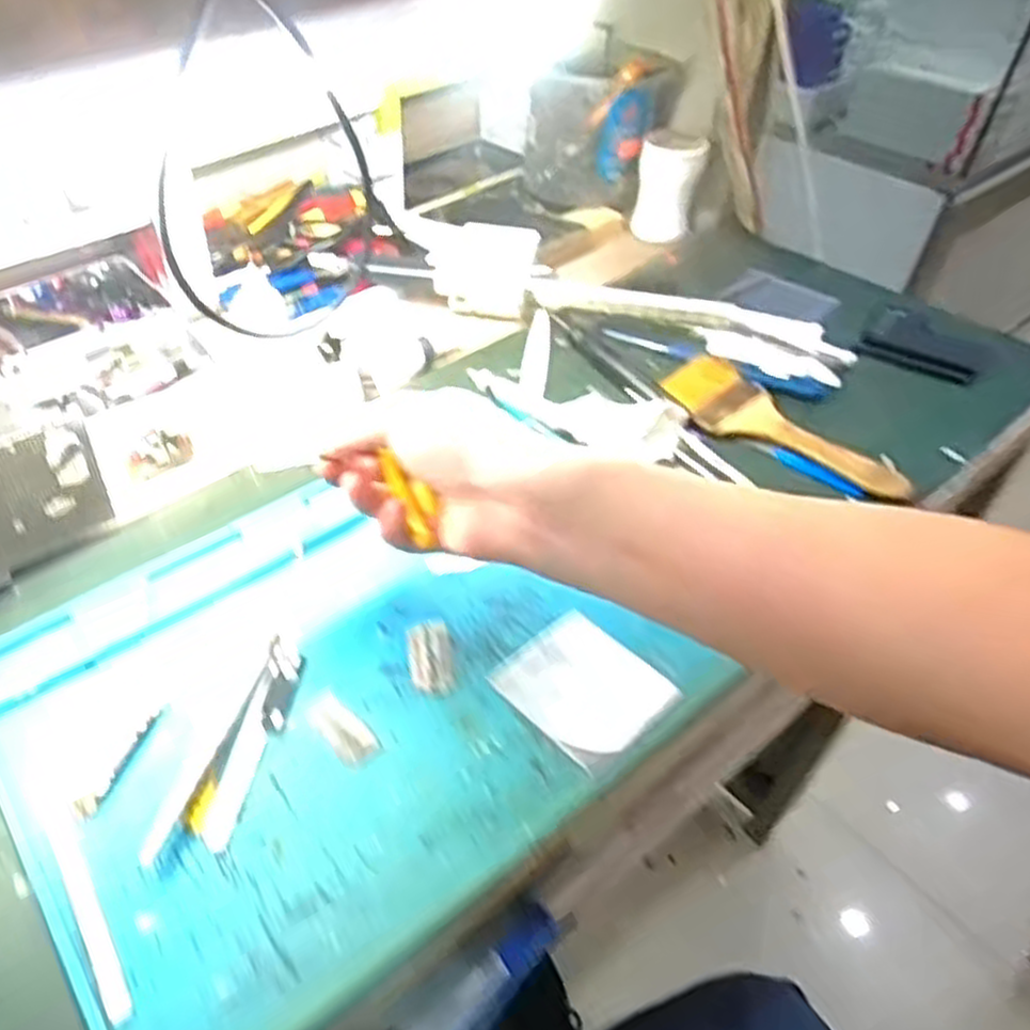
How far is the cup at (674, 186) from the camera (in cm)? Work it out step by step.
Edge pixels: (678, 132), (652, 243)
Physical span parallel to the image plane ≈ 10.5 cm
Apparent span = sqrt((678 - 652)^2 + (243 - 132)^2) = 114 px
Focal length ≈ 830 px
Depth = focal length * physical span / apparent span = 830 * 10.5 / 114 = 76.4 cm
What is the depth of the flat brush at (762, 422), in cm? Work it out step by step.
Edge pixels: (685, 362), (905, 503)
Physical span parallel to the image plane ≈ 17.1 cm
Apparent span = sqrt((905 - 685)^2 + (503 - 362)^2) = 261 px
Depth = focal length * physical span / apparent span = 830 * 17.1 / 261 = 54.4 cm
